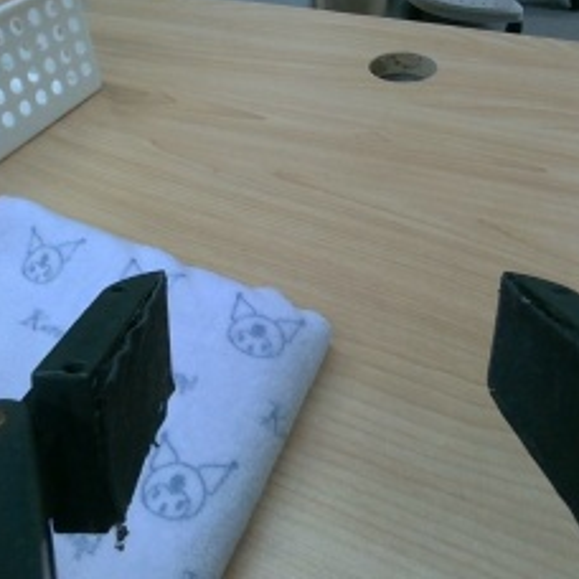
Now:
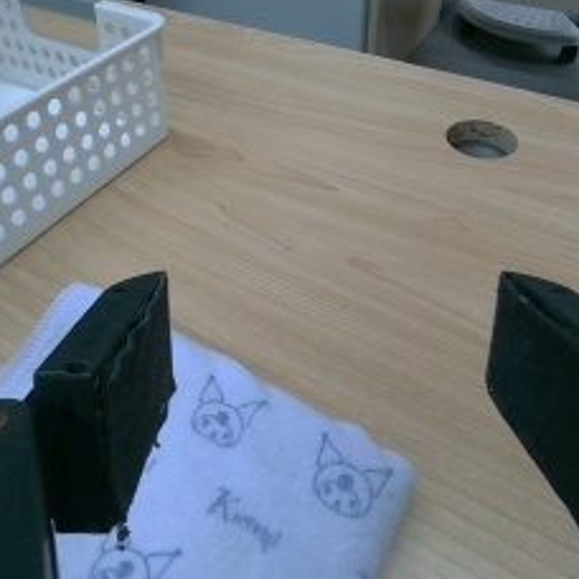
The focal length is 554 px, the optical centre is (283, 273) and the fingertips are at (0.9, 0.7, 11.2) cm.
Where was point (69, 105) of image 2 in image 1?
out of view
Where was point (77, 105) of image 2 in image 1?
[2, 46]
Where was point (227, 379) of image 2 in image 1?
[148, 259]
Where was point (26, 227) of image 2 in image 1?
out of view
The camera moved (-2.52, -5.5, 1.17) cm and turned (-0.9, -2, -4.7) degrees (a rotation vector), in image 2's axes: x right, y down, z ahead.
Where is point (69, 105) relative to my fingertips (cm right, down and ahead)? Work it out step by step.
Same point in image 1: out of view, so can't triangulate
Depth ≈ 30.6 cm
Right of the camera = (x - centre x) * depth / focal length = (69 - 283) * 30.6 / 554 = -11.8 cm
Down from the camera = (y - centre y) * depth / focal length = (105 - 273) * 30.6 / 554 = -9.3 cm
Offset = (right, down, depth) - fingertips = (-11.8, -9.3, 30.6) - (0.9, 0.7, 11.2) = (-12.7, -10.0, 19.4) cm
Would closing now pinch that exact spot? no
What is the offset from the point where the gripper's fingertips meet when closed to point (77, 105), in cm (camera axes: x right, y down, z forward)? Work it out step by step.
Same point in image 1: (2, 46)
Lens distortion: small
Without the rotation = (2, 46) rotated by (0.9, 2, 4.7) degrees = (44, 18)
Disparity in y = 18 - 105 = -87 px
Pixels from centre = 18 - 273 = -255 px
Depth = (focal length * move down - pixels from centre * move ahead) / disparity = (554 * (-5.5) - (-255) * 1.17) / (-87) = (-3047 - (-298.35)) / (-87) = -2748.65 / (-87) = 31.6 cm
Right of the camera = (x - centre x) * depth / focal length = (77 - 283) * 31.6 / 554 = -11.8 cm
Down from the camera = (y - centre y) * depth / focal length = (105 - 273) * 31.6 / 554 = -9.6 cm
Offset = (right, down, depth) - fingertips = (-11.8, -9.6, 31.6) - (0.9, 0.7, 11.2) = (-12.7, -10.3, 20.4) cm
Would closing now pinch that exact spot? no
